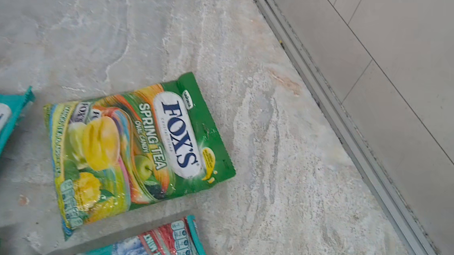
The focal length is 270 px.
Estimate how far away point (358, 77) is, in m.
0.378
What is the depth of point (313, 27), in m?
0.432
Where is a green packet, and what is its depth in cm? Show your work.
Position in the image: (138, 147)
Edges: (111, 95), (150, 203)
Apparent size = √((150 - 111)² + (203 - 95)²) = 115 px
Physical size ≈ 11.6 cm
Depth = focal length · physical size / apparent size = 270 · 11.6 / 115 = 27.2 cm
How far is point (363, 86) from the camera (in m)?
0.375
